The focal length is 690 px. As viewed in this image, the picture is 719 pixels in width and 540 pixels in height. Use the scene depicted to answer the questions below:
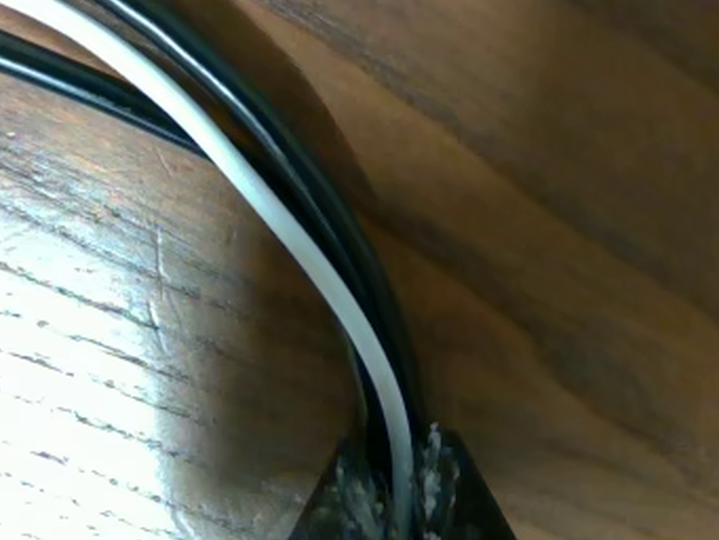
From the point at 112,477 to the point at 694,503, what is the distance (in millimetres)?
87

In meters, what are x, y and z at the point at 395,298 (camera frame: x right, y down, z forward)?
(0.005, 0.004, 0.092)

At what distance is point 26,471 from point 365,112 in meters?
0.066

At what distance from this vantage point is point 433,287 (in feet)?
0.304

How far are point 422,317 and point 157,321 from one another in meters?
0.035

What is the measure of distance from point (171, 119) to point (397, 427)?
0.050m

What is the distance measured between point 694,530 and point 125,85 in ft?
0.345

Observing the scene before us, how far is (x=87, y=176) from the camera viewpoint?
0.282 ft

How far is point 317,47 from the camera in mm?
84

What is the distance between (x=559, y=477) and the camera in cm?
10.1

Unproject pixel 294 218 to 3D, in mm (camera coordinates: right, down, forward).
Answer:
(-8, -7, 87)

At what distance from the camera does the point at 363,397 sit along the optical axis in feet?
0.311

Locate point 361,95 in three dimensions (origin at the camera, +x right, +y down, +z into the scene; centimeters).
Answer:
(0.0, -2.2, 8.6)

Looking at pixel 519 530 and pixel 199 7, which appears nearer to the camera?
pixel 199 7

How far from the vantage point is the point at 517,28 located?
0.085m

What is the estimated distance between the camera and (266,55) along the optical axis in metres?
0.084

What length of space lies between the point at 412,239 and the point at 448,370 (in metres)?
0.019

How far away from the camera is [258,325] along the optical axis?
9.2 centimetres

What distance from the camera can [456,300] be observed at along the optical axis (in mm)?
93
